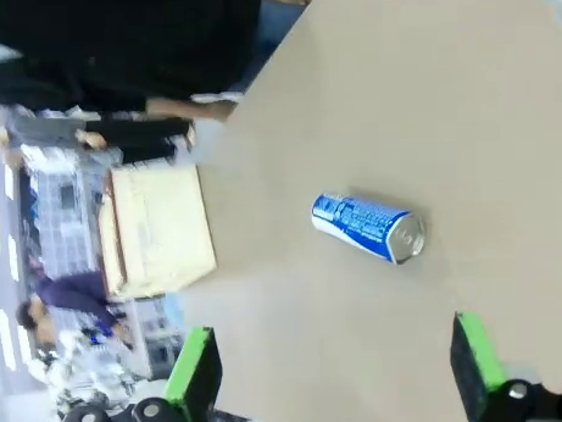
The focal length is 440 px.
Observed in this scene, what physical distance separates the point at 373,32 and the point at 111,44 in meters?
0.444

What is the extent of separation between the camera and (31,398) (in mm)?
4683

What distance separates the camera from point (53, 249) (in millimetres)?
6079

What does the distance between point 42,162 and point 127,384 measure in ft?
6.676

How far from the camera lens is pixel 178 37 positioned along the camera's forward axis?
684mm

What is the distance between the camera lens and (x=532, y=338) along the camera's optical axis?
30.2 centimetres

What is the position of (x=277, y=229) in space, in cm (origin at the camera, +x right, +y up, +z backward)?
(-0.6, -2.9, -66.8)

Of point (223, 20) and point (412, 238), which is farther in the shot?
point (223, 20)

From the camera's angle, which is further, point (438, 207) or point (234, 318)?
point (234, 318)

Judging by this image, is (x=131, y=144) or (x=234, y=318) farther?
(x=131, y=144)

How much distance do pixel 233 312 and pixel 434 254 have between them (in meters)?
0.565

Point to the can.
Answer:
(368, 226)

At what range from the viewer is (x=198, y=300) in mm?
1091

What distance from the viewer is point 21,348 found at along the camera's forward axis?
566.0cm

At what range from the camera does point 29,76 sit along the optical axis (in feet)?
2.219

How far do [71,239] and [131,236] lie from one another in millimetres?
6134

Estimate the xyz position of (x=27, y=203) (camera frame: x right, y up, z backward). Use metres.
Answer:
(-4.184, 0.089, -6.463)

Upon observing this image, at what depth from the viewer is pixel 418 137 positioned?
397mm
